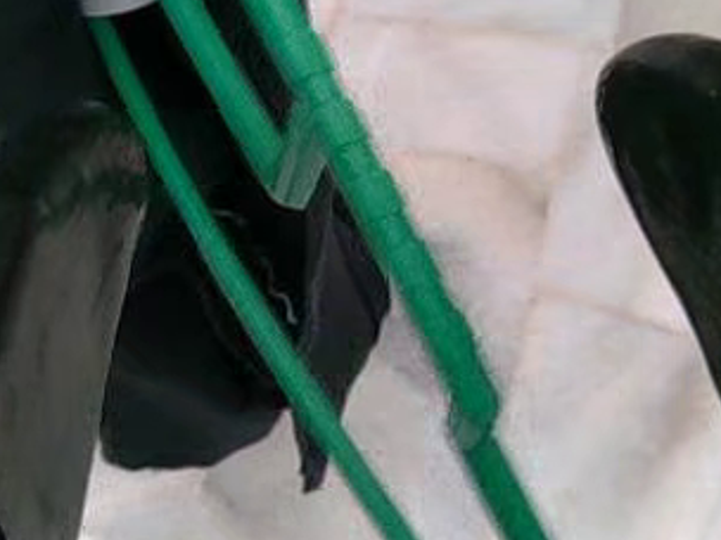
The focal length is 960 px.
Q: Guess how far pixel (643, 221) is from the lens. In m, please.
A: I'd say 0.097 meters.
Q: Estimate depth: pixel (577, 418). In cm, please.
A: About 84.5 centimeters from the camera.
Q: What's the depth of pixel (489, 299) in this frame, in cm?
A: Pixel (489, 299) sits about 88.0 centimeters away.
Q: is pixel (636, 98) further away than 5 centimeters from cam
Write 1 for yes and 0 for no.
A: 1
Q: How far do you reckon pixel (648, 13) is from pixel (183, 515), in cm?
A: 66.0 centimeters
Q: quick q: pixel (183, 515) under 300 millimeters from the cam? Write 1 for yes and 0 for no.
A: 0
